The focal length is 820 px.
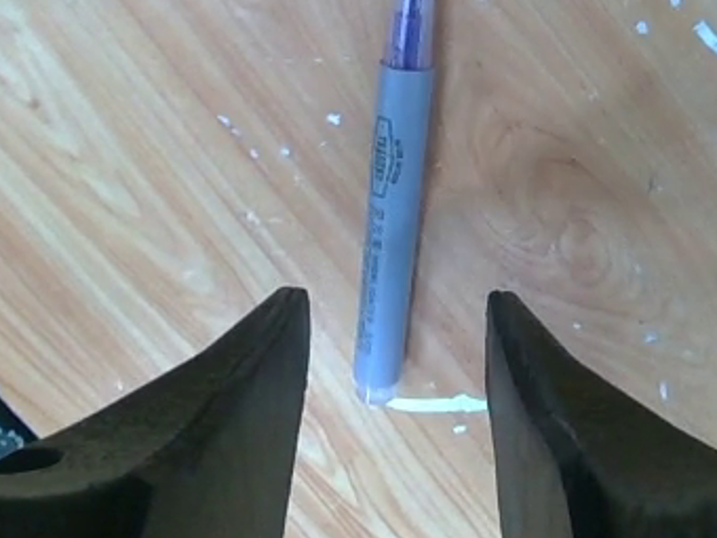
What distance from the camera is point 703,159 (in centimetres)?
15.7

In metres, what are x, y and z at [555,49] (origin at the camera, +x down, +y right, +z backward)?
(-0.043, 0.039, -0.156)

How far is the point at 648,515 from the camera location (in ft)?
0.147

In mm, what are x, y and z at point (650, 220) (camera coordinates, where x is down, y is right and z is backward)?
(-10, 61, -166)

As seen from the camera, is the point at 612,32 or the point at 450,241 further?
the point at 450,241

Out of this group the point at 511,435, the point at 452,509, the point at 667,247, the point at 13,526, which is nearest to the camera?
the point at 13,526

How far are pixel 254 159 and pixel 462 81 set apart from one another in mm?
52

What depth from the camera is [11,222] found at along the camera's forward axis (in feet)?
0.715

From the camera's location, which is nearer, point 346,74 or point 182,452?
point 182,452

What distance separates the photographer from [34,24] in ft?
0.621

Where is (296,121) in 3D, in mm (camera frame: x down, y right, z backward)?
(-33, -13, -180)

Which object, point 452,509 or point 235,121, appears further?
point 452,509

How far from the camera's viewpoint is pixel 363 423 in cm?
21.3

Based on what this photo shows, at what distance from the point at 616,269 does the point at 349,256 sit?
61 millimetres

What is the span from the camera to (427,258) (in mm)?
186

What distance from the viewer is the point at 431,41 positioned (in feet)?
0.526

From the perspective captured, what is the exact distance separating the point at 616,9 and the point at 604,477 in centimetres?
10.9

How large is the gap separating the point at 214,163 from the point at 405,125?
0.166 feet

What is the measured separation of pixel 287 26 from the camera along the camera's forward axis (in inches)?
6.73

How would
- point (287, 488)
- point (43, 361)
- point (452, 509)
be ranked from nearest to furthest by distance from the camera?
point (287, 488)
point (452, 509)
point (43, 361)

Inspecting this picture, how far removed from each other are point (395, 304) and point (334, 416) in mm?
44

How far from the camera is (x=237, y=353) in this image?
4.48 inches

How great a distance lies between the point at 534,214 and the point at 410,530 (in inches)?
3.90
